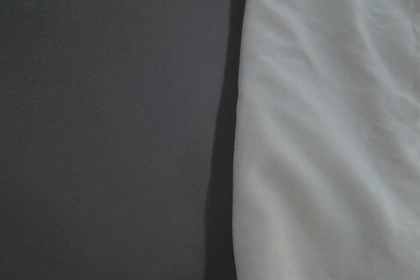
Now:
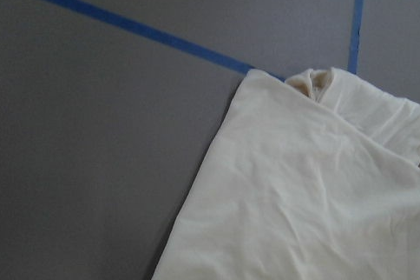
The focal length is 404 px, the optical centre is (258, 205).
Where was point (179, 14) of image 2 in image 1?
out of view
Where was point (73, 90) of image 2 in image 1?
out of view
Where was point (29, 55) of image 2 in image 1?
out of view
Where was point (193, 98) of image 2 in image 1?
out of view
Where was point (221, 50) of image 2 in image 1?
out of view
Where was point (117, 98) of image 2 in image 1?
out of view
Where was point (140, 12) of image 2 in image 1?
out of view
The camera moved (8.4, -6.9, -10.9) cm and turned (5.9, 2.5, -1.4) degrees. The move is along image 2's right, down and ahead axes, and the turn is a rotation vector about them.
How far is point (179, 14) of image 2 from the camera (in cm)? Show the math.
In image 1: out of view, so can't triangulate
Depth by eye ≈ 34.1 cm
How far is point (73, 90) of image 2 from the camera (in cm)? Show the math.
In image 1: out of view, so can't triangulate
Depth by eye ≈ 29.6 cm
